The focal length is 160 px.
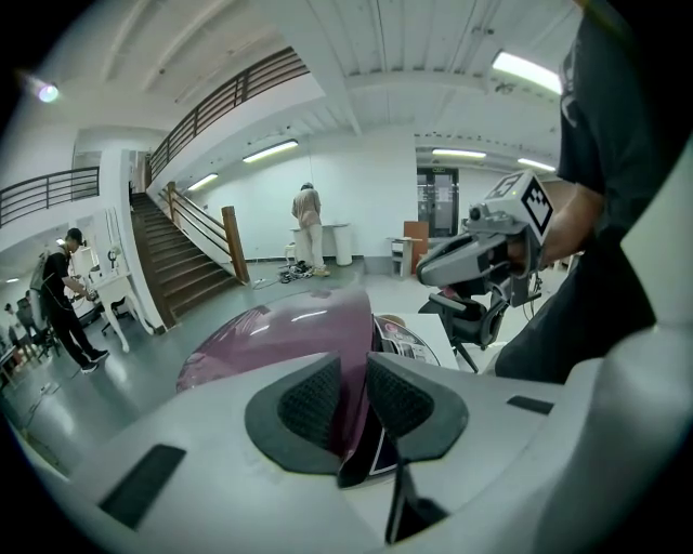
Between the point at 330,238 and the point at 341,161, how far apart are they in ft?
4.892

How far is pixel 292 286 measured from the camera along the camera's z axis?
2.271m

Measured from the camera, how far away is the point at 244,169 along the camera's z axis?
3.012 m

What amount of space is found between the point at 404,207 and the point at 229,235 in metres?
3.013

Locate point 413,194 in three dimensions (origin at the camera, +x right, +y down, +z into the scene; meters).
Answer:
(1.121, -1.447, 2.660)

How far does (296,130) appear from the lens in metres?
2.288

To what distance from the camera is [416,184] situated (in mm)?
2587

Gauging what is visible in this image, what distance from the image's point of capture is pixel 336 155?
103.81 inches

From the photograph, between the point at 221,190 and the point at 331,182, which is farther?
the point at 221,190

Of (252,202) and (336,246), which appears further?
(252,202)

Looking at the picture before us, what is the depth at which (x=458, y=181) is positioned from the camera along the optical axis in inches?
156.08

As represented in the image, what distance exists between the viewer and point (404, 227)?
286.8cm

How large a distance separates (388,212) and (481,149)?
9.279 ft

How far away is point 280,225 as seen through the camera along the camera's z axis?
3.350m

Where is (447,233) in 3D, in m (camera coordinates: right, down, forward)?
(3.318, -1.415, 5.022)

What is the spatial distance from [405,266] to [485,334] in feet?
6.636

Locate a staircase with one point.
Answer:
(184, 255)

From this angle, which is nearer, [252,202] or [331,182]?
[331,182]
